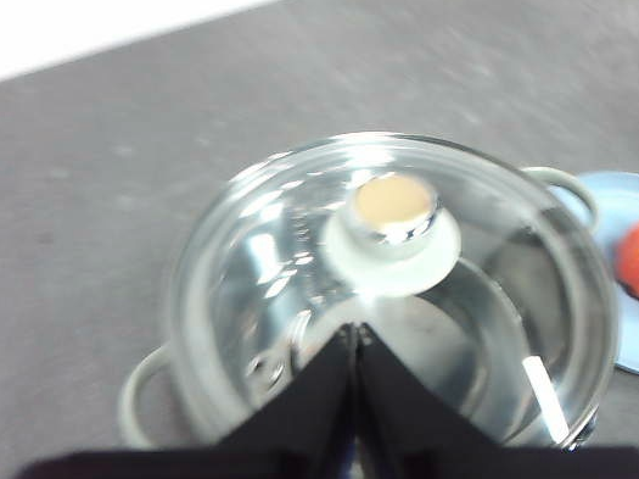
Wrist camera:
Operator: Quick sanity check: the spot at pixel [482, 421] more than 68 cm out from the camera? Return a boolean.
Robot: false
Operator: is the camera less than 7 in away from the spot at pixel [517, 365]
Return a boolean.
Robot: false
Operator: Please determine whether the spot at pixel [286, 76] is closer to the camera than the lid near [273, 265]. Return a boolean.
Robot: false
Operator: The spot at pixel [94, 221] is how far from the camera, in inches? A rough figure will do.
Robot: Maybe 21 in.
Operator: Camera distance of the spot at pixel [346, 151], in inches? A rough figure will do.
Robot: Around 15 in.
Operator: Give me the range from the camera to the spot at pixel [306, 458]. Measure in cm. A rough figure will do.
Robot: Its depth is about 7 cm.
